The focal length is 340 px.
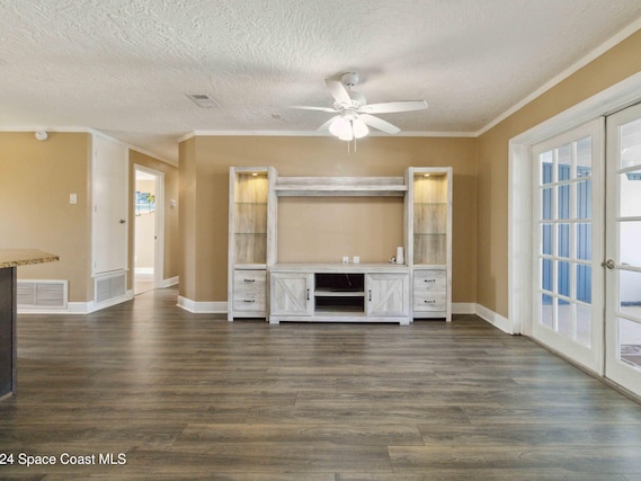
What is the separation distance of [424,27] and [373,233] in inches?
113

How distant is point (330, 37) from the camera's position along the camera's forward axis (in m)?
2.52

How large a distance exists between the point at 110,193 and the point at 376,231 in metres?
4.16

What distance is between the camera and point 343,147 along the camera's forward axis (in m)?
4.87

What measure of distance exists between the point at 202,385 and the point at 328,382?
3.13ft

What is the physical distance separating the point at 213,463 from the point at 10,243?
5.15m

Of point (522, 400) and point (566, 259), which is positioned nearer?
point (522, 400)

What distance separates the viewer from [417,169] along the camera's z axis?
4410mm

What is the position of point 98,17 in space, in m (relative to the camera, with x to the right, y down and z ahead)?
(-1.49, -1.50, 2.35)

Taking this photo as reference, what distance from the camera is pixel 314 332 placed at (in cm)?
395

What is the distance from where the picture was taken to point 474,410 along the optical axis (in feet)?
7.15

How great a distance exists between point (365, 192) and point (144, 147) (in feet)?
13.1

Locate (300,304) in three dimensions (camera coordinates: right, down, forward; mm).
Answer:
(-250, 813, 4318)

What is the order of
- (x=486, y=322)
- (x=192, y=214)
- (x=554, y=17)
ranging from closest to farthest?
(x=554, y=17) < (x=486, y=322) < (x=192, y=214)

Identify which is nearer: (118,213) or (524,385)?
(524,385)

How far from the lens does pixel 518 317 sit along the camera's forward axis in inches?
149

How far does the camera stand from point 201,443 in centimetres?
190

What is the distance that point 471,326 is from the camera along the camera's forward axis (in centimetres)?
416

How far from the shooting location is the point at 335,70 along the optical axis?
3028mm

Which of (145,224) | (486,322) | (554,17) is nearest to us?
(554,17)

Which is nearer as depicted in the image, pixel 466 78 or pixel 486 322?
pixel 466 78

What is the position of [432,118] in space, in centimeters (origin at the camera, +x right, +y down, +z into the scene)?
(141, -153, 422)

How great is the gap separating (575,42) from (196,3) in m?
2.70
